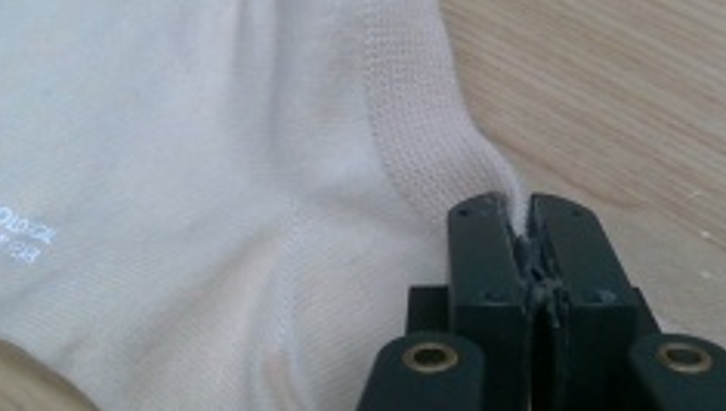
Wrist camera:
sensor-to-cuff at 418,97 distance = 104 mm
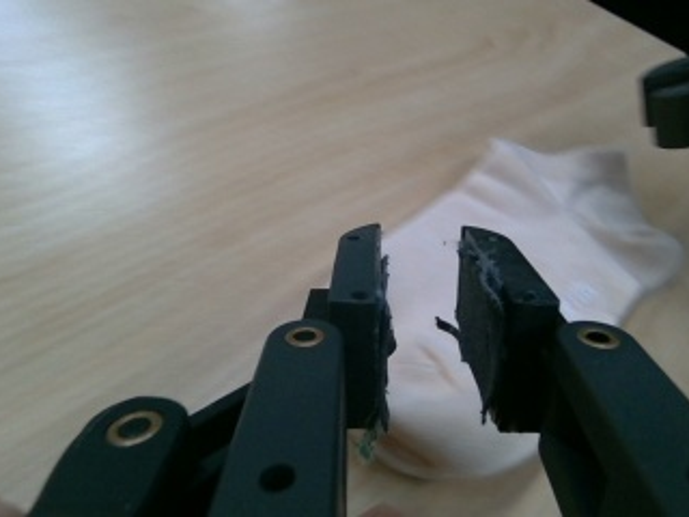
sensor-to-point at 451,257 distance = 183 mm
